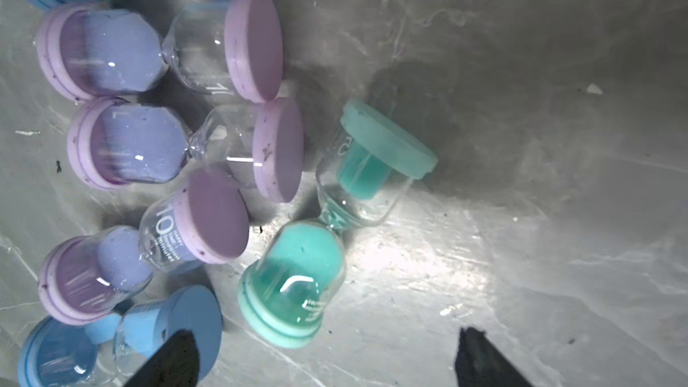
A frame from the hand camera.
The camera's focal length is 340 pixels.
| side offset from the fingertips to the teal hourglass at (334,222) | right 0.005 m |
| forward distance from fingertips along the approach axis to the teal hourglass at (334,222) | 0.063 m |
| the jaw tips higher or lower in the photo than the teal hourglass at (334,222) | lower |
